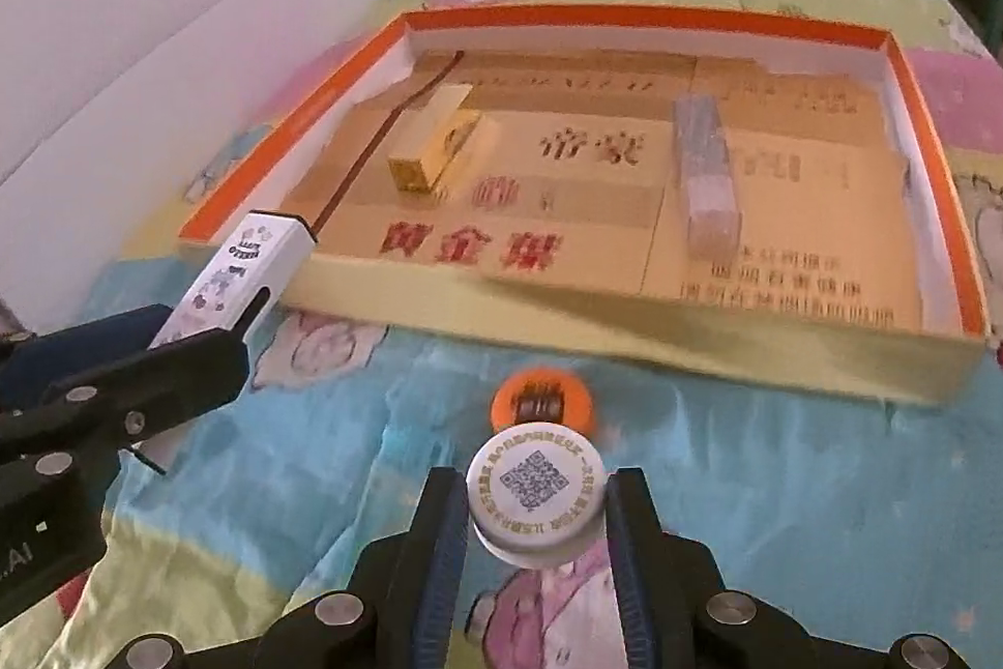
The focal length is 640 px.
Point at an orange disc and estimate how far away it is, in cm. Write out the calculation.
Location: (538, 395)
Opposite edges: (494, 398), (592, 403)
Span in the image = sqrt((592 - 494)**2 + (403 - 398)**2) = 98 px
Physical span ~ 2.9 cm
Distance from the camera = focal length * physical span / span in the image = 640 * 2.9 / 98 = 18.9 cm
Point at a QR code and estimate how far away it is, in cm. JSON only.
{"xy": [532, 478], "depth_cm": 12.7}
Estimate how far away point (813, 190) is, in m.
0.247
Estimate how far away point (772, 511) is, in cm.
16.4
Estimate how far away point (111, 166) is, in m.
0.292
